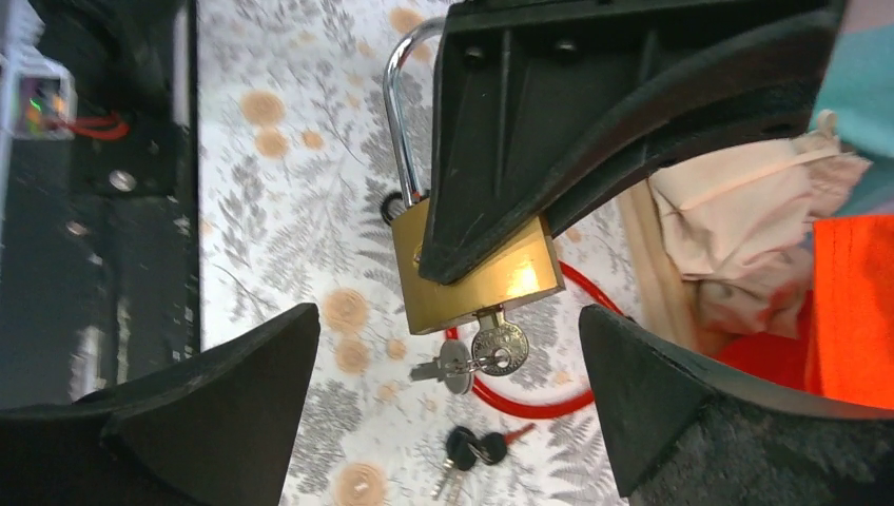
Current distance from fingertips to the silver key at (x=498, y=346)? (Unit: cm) Approximately 1.9 cm.
